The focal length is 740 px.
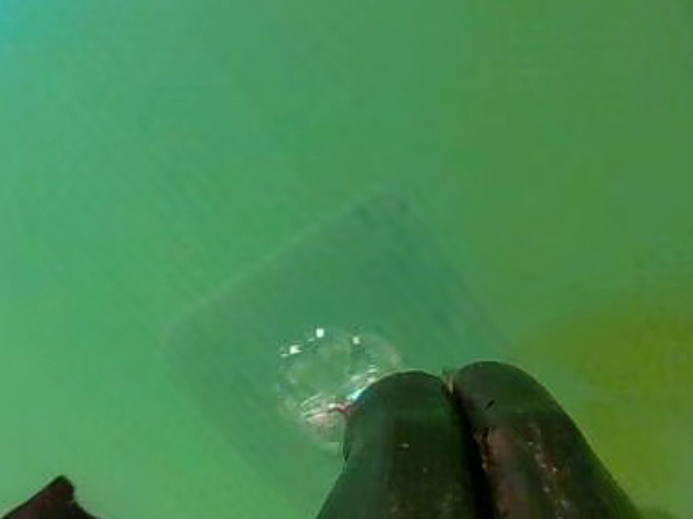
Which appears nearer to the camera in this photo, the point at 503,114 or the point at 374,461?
the point at 374,461

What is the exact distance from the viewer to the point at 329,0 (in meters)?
0.10

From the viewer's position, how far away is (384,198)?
0.377ft

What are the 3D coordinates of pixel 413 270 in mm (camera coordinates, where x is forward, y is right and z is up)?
(118, 11, -2)

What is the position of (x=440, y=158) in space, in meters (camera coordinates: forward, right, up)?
(0.111, 0.014, 0.015)

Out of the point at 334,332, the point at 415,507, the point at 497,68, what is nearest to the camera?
the point at 415,507

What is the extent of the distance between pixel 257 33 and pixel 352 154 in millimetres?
22

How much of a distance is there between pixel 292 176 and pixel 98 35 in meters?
0.04

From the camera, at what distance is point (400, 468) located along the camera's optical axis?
0.218 ft

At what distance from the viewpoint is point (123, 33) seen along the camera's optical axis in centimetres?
11.3

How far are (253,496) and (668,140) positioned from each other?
0.337 feet

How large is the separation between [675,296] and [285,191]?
0.208 ft

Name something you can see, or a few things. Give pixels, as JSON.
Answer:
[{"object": "clear hook", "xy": [325, 373]}]

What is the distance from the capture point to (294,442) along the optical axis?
0.461ft

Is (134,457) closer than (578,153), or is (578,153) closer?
(578,153)

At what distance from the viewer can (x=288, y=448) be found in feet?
0.46

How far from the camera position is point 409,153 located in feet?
0.36

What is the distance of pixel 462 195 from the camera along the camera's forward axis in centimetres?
11.2
